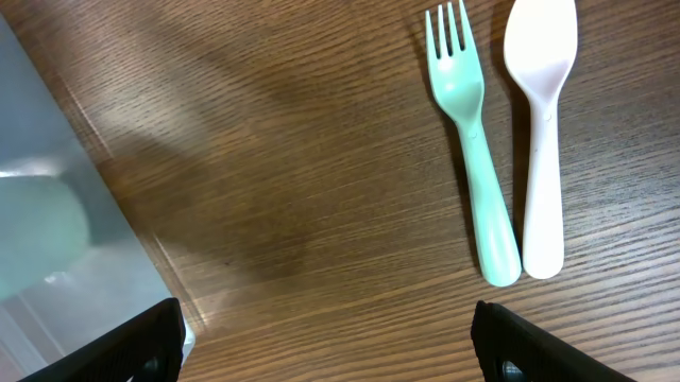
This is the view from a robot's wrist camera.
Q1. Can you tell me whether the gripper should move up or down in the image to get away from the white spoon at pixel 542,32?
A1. down

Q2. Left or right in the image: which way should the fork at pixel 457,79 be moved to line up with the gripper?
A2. left

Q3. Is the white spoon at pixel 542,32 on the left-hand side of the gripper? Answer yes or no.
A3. no

